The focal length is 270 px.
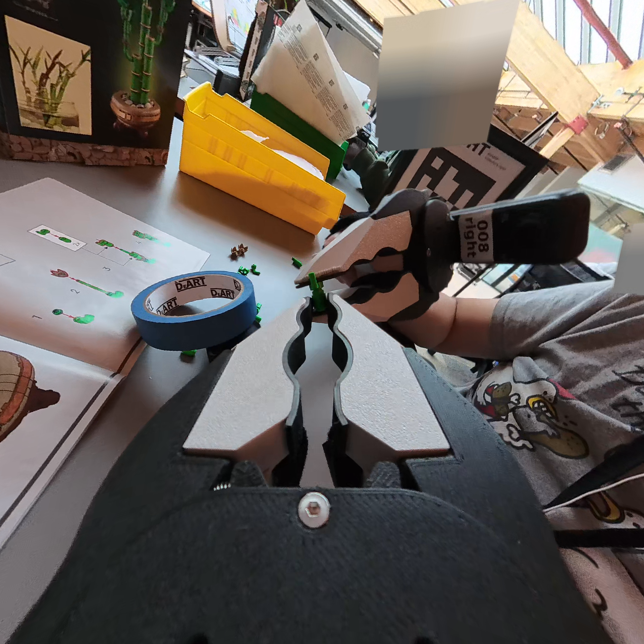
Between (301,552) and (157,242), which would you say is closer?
(301,552)

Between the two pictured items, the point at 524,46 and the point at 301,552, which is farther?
the point at 524,46

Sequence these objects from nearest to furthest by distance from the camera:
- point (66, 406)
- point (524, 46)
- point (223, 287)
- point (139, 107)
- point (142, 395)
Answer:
point (66, 406)
point (142, 395)
point (223, 287)
point (139, 107)
point (524, 46)

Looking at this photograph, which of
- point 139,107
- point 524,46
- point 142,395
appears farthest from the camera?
point 524,46

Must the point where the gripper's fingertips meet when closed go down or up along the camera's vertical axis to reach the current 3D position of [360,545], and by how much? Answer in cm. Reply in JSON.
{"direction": "down", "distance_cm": 5.2}

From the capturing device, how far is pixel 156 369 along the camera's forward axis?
21.7cm

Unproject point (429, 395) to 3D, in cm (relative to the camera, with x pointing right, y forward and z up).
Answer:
(3.1, 7.7, -2.1)

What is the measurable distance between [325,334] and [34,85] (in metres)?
0.384

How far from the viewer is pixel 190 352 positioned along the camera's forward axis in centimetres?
23.6

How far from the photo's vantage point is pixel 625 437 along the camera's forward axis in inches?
9.78

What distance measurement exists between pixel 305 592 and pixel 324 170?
725 mm

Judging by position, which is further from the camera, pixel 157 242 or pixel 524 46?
pixel 524 46

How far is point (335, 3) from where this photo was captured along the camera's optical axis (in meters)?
4.949

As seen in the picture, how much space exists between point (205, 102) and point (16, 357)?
563mm

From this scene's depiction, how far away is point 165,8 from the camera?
303mm

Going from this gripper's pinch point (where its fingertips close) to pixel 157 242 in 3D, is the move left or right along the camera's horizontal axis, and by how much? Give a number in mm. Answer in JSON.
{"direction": "left", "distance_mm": 189}

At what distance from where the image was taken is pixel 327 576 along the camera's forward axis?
4.2 centimetres

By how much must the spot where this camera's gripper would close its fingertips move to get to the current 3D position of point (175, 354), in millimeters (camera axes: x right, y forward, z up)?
(-126, 80, -42)

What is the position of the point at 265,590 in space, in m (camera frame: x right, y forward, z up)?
(-0.009, 0.041, -0.041)

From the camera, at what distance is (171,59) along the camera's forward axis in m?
0.341

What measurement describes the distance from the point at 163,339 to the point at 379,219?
0.172 m

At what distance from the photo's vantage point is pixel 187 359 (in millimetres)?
236

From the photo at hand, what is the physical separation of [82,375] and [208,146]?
0.392 meters

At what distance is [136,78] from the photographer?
1.057ft

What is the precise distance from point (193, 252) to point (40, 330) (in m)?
0.176

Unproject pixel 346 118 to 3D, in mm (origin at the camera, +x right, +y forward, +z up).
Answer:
(65, 697, 525)

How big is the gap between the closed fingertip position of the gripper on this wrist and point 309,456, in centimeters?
15.6
